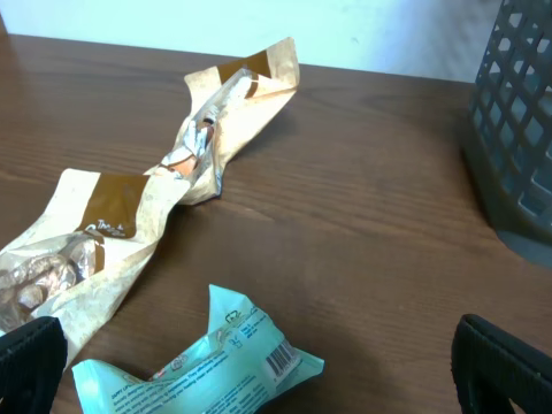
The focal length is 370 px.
Is the teal pack at [242, 366] beyond where the jaws end up after a 5 centimetres advance along their pointing direction? Write 1 for yes and 0 for no. 1
Please state the horizontal and vertical adjustment that aligns the gripper's axis with the teal pack at [242, 366]. right by 0.2 centimetres, then down by 8.3 centimetres
